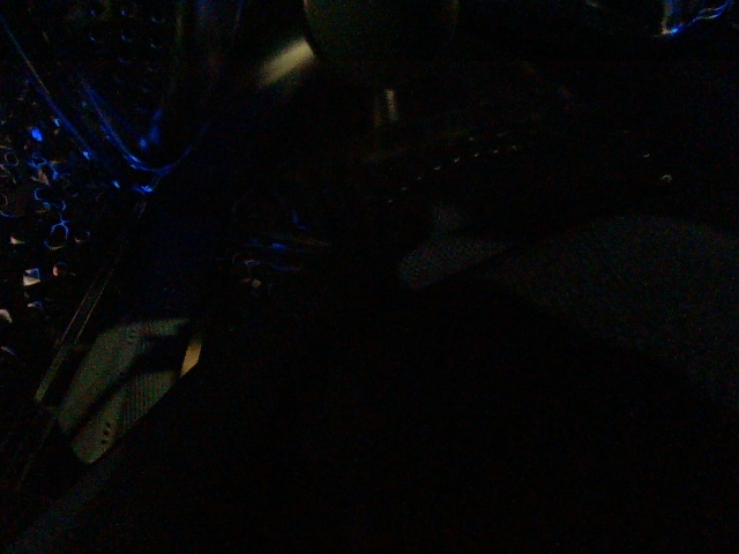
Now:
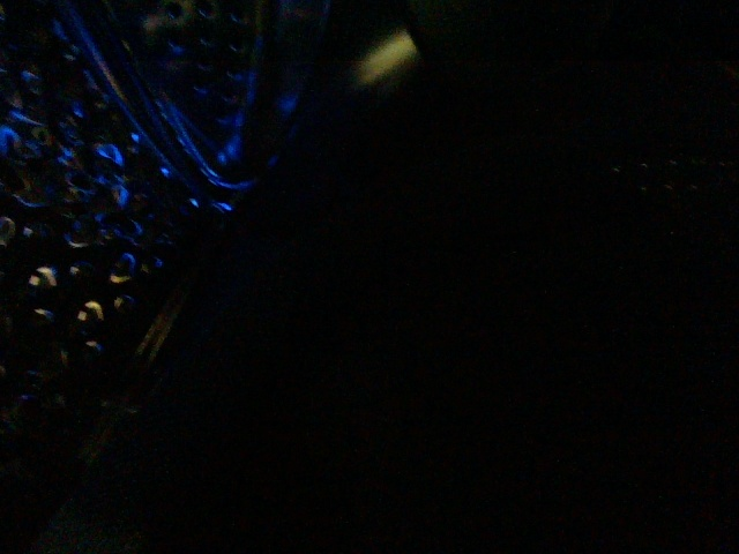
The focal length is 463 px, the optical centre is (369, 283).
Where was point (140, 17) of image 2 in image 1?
[61, 12]
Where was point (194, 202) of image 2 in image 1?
[116, 184]
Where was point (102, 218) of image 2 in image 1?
[33, 193]
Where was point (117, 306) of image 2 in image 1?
[55, 274]
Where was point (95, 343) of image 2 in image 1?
[37, 303]
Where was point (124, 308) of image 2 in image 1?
[61, 275]
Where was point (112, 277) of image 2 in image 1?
[48, 245]
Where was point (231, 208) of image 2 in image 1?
[151, 189]
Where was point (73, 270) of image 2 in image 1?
[12, 240]
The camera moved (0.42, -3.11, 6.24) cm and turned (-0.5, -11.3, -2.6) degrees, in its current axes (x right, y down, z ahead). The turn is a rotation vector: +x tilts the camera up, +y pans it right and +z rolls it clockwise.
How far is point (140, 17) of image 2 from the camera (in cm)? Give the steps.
Match in image 1: (61, 12)
Lens distortion: small
Without the rotation = (61, 12) rotated by (0.5, 11.3, 2.6) degrees = (189, 23)
Disparity in x = 189 - 140 = 49 px
Pixels from centre = 189 - 369 = -180 px
Depth = (focal length · move right - pixels from centre · move ahead) / disparity = (463 · 0.42 - (-180) · 6.24) / 49 = (194.46 - (-1123.2)) / 49 = 1317.66 / 49 = 26.9 cm
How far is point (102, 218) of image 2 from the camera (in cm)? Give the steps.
Match in image 1: (33, 193)
Lens distortion: small
Without the rotation = (33, 193) rotated by (0.5, 11.3, 2.6) degrees = (160, 187)
Disparity in x = 160 - 102 = 58 px
Pixels from centre = 160 - 369 = -209 px
Depth = (focal length · move right - pixels from centre · move ahead) / disparity = (463 · 0.42 - (-209) · 6.24) / 58 = (194.46 - (-1304.16)) / 58 = 1498.62 / 58 = 25.8 cm
